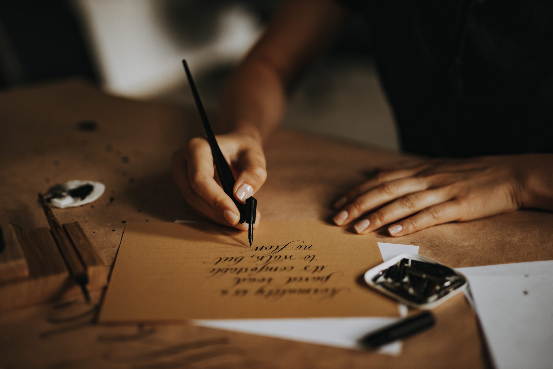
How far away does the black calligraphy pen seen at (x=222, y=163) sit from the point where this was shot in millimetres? 424 millimetres
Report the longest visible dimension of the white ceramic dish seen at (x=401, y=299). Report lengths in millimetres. 73 millimetres
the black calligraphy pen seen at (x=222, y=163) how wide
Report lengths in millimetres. 10 millimetres
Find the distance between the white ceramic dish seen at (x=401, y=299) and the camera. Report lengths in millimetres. 324 millimetres
